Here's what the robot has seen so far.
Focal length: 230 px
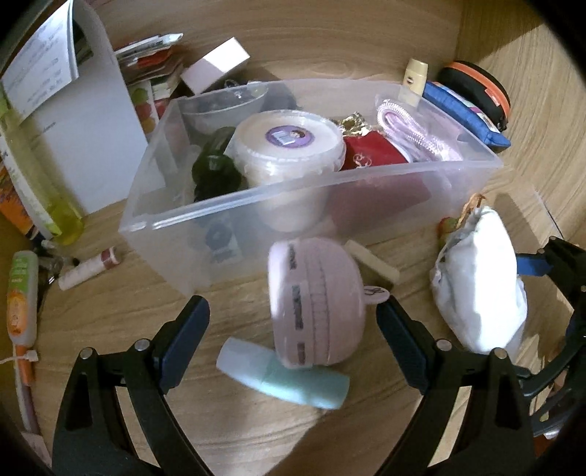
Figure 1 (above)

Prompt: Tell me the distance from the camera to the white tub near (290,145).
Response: 11.8 centimetres, roughly.

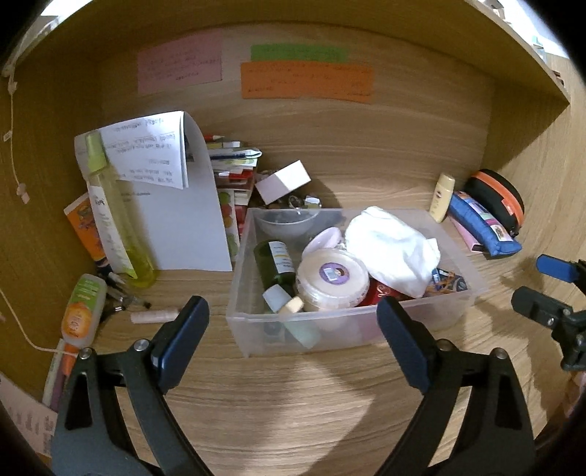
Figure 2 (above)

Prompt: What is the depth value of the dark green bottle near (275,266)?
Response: That's 24.1 centimetres.

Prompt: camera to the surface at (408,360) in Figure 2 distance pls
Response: Estimated at 7.1 centimetres.

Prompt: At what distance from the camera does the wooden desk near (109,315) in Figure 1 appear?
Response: It's 12.2 centimetres away.

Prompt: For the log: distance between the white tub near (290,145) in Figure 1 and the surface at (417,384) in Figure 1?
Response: 12.9 centimetres or so.

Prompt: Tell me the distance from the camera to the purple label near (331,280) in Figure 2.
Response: 19.7 centimetres from the camera.

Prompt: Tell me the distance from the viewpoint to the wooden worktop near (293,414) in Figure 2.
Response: Estimated at 15.2 centimetres.

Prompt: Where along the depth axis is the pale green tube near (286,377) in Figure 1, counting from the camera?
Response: About 9.7 centimetres.

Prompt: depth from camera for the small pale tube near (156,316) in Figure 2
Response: Approximately 21.6 centimetres.

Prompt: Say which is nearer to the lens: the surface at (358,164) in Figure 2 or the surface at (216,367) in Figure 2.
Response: The surface at (216,367) in Figure 2 sits closer.

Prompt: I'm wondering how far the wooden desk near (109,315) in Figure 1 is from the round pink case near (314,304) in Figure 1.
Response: About 15.9 centimetres, straight-line.

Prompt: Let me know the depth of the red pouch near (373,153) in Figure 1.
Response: Somewhere near 15.2 centimetres.

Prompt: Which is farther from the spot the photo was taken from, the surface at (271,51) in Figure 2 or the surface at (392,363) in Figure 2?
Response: The surface at (271,51) in Figure 2 lies farther out.

